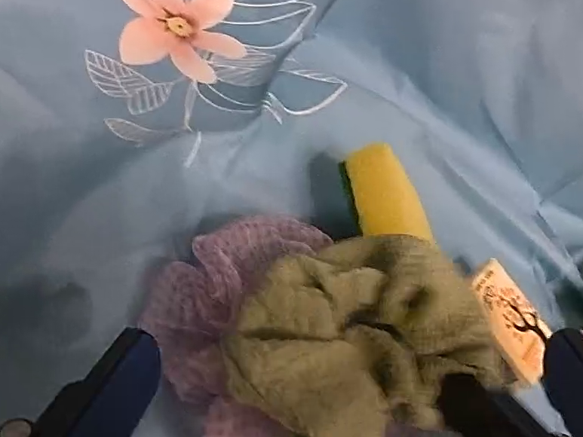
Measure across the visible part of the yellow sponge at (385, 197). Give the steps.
Physical size ~ 3.1 cm
Edges: (353, 208), (415, 189)
Size in pixels = sqrt((415 - 353)**2 + (208 - 189)**2) = 65 px
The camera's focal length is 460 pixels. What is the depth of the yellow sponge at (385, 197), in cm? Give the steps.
Depth = focal length * physical size / size in pixels = 460 * 3.1 / 65 = 21.9 cm
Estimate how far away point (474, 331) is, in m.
0.155
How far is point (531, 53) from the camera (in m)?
0.333
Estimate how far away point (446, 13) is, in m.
0.323
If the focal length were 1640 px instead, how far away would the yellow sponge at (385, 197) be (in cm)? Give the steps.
Depth = focal length * physical size / size in pixels = 1640 * 3.1 / 65 = 78.2 cm
